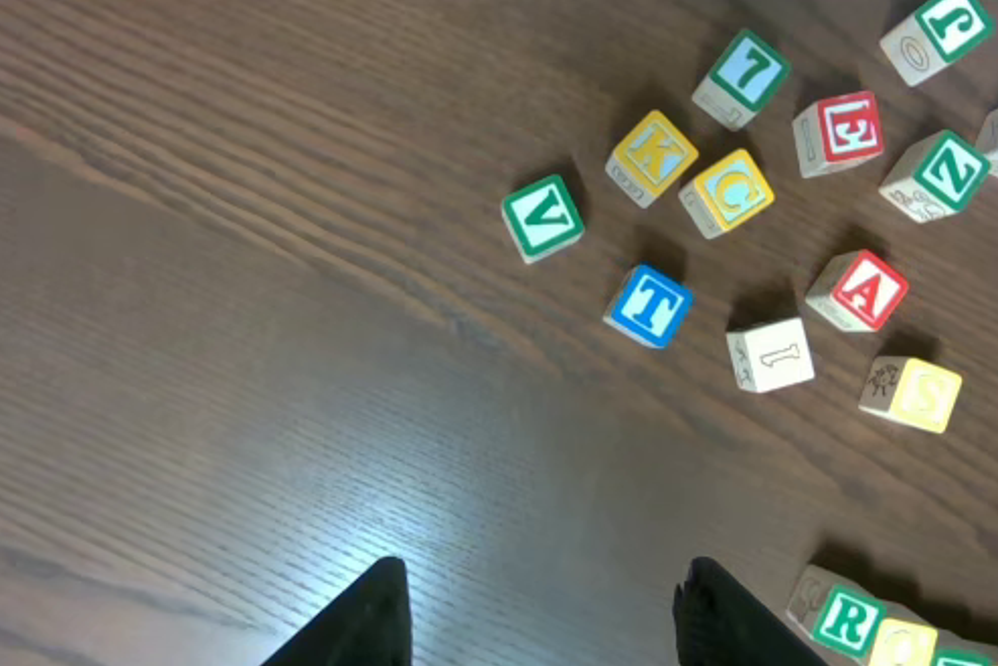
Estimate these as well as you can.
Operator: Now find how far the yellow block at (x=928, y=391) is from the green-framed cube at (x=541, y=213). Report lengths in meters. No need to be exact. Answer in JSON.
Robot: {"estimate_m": 0.21}
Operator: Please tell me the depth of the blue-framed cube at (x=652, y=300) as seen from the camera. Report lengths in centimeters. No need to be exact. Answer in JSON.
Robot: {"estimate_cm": 31}
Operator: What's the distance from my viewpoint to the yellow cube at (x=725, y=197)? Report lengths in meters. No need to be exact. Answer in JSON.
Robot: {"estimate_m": 0.31}
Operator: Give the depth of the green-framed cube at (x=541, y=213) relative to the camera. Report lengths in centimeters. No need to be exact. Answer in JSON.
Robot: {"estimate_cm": 30}
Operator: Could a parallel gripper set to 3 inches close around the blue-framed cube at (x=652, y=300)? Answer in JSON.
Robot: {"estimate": true}
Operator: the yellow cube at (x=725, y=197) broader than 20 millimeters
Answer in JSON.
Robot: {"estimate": true}
